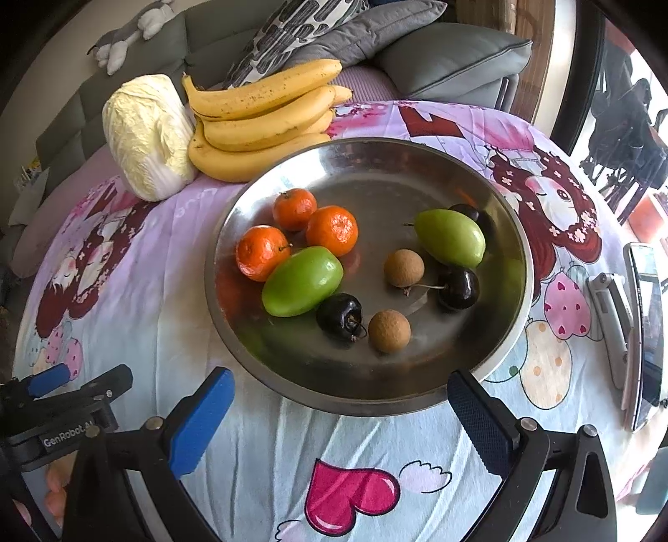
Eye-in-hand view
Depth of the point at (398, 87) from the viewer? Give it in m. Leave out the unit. 0.363
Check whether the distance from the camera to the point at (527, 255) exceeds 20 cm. no
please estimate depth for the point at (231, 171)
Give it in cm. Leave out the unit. 24.3
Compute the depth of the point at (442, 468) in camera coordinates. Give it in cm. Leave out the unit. 11.4
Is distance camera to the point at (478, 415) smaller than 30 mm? no
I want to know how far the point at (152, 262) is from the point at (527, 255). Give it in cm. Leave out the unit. 33.5
